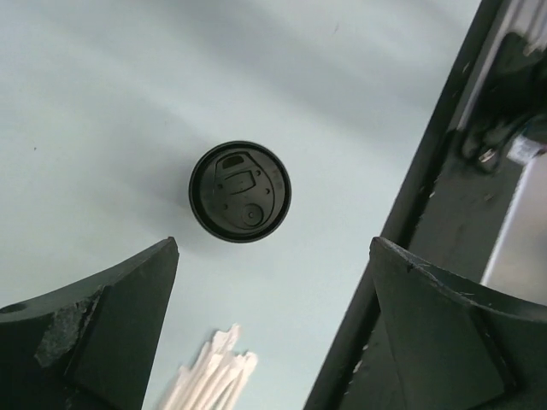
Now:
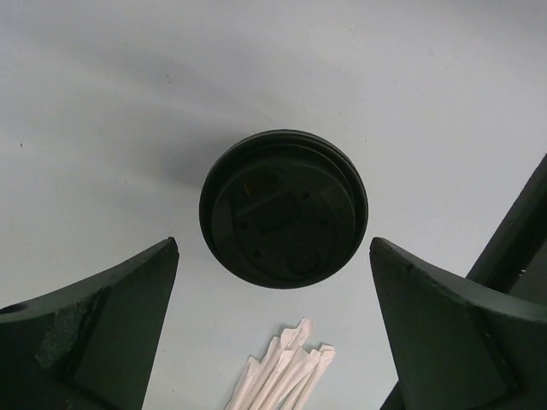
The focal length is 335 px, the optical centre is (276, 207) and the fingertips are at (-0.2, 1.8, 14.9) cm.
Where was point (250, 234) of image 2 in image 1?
[223, 193]
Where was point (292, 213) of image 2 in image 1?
[250, 182]
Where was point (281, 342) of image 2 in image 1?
[213, 345]
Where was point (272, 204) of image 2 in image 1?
[239, 176]
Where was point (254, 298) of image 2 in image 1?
[193, 304]
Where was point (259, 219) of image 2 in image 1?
[230, 183]
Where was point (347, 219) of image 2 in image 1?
[281, 191]
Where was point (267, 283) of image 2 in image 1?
[229, 231]
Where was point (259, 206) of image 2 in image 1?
[231, 175]
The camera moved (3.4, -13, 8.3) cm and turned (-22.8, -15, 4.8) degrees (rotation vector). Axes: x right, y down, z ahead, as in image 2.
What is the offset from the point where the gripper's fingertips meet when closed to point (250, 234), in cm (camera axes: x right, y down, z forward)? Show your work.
Match in image 1: (223, 193)
Lens distortion: small
Without the rotation = (223, 193) rotated by (22.8, 15, -4.8) degrees = (304, 51)
Disparity in y = 51 - 234 = -183 px
Pixels from centre = 51 - 207 = -156 px
Depth = (focal length * move down - pixels from centre * move ahead) / disparity = (335 * (-13) - (-156) * 8.3) / (-183) = (-4355 - (-1294.8)) / (-183) = -3060.2 / (-183) = 16.7 cm
Right of the camera = (x - centre x) * depth / focal length = (250 - 276) * 16.7 / 335 = -1.3 cm
Down from the camera = (y - centre y) * depth / focal length = (234 - 207) * 16.7 / 335 = 1.3 cm
From the fingertips = (right, down, depth) - fingertips = (-1.3, 1.3, 16.7) - (-0.2, 1.8, 14.9) = (-1.1, -0.5, 1.8) cm
Between the fingers? no
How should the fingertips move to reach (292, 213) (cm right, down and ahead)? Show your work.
Match in image 1: (250, 182)
Lens distortion: small
Without the rotation = (250, 182) rotated by (22.8, 15, -4.8) degrees = (333, 32)
Disparity in y = 32 - 213 = -181 px
Pixels from centre = 32 - 207 = -175 px
Depth = (focal length * move down - pixels from centre * move ahead) / disparity = (335 * (-13) - (-175) * 8.3) / (-181) = (-4355 - (-1452.5)) / (-181) = -2902.5 / (-181) = 16.0 cm
Right of the camera = (x - centre x) * depth / focal length = (292 - 276) * 16.0 / 335 = 0.8 cm
Down from the camera = (y - centre y) * depth / focal length = (213 - 207) * 16.0 / 335 = 0.3 cm
From the fingertips = (right, down, depth) - fingertips = (0.8, 0.3, 16.0) - (-0.2, 1.8, 14.9) = (1.0, -1.5, 1.1) cm
Between the fingers? no
